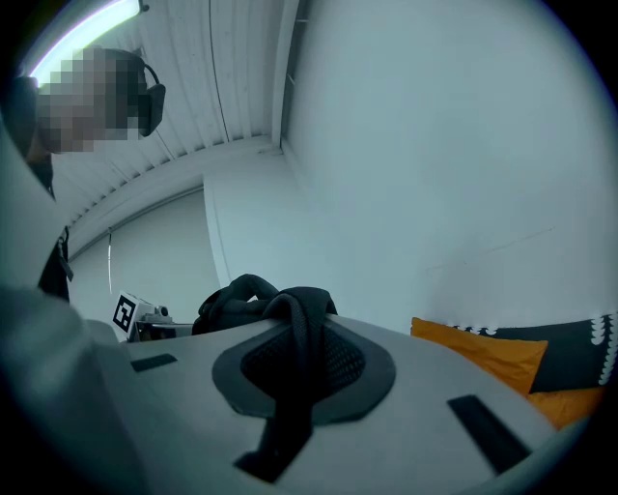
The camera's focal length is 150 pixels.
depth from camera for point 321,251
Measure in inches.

49.4 in

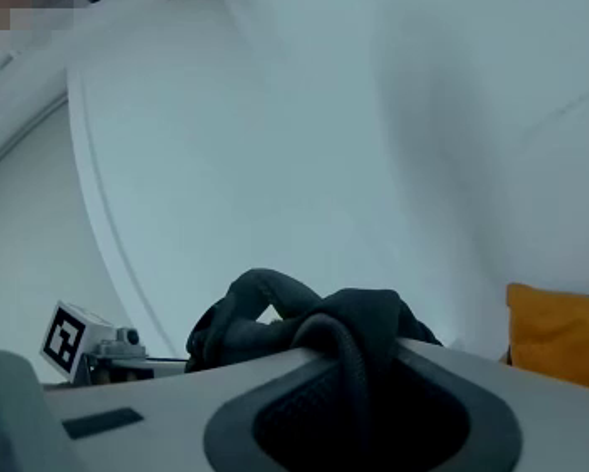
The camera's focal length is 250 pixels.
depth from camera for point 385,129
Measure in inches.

21.4 in

